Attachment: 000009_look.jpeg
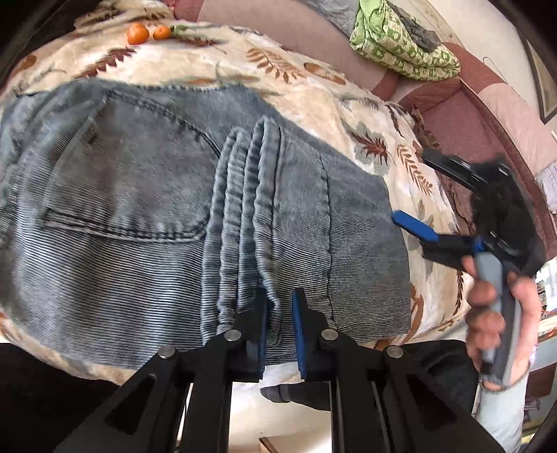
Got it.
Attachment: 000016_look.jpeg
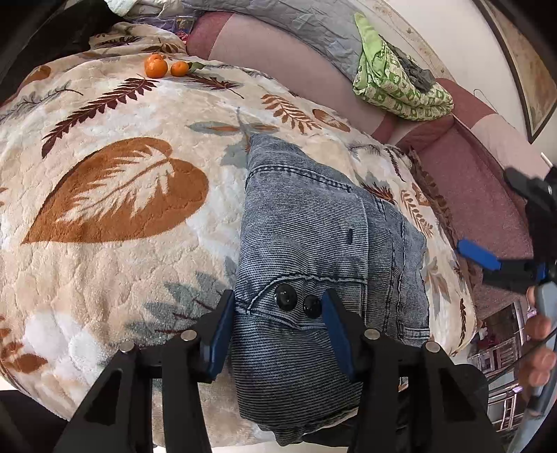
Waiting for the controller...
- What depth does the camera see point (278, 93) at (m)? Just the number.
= 0.418
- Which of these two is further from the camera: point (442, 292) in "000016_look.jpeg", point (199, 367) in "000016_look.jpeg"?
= point (442, 292) in "000016_look.jpeg"
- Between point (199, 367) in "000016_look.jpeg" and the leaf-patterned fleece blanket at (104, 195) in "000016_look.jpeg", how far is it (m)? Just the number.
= 0.133
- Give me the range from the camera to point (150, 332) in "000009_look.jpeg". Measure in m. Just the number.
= 0.086
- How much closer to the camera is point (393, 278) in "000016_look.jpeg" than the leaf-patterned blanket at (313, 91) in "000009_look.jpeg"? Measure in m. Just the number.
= 0.109
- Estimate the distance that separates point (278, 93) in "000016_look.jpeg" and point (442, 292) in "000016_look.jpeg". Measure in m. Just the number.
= 0.548
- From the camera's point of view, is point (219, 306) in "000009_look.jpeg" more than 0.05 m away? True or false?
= True
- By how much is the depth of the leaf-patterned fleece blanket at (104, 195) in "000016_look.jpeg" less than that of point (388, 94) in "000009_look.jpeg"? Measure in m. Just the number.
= 0.470
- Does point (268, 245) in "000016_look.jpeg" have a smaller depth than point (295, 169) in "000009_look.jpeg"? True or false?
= True
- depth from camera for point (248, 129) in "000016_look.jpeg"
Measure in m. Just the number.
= 0.259
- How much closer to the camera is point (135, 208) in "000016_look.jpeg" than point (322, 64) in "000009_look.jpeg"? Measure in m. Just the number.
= 0.336
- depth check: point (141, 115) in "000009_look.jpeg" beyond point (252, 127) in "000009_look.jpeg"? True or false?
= False
